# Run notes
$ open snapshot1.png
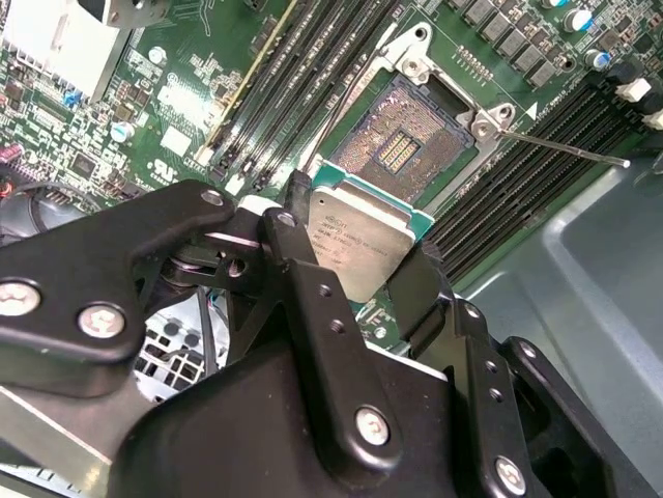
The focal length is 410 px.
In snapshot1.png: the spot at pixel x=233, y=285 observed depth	4.3 in
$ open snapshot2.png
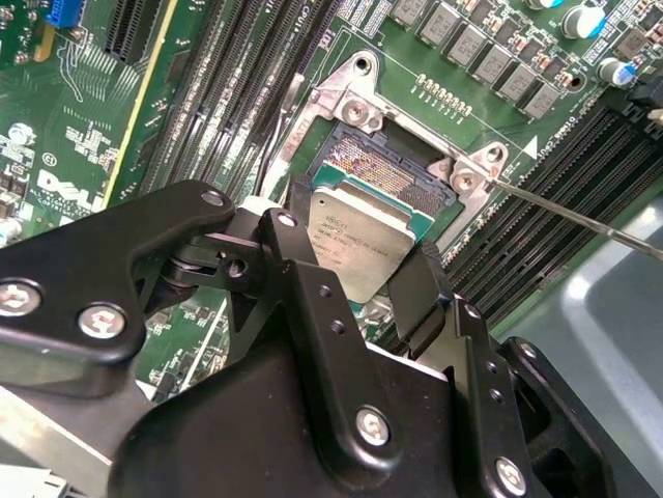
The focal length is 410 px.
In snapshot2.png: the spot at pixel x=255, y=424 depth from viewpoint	2.4 in
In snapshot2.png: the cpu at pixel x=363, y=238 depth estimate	5.8 in
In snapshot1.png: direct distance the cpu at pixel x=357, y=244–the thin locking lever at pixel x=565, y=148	3.5 in
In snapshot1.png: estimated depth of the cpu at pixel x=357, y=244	5.9 in
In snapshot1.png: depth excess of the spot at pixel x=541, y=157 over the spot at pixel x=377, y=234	2.3 in
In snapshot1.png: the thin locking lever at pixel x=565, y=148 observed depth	6.2 in
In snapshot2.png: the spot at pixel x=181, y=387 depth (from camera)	8.5 in
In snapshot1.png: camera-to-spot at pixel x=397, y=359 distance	3.7 in
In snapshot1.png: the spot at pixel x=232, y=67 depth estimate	7.7 in
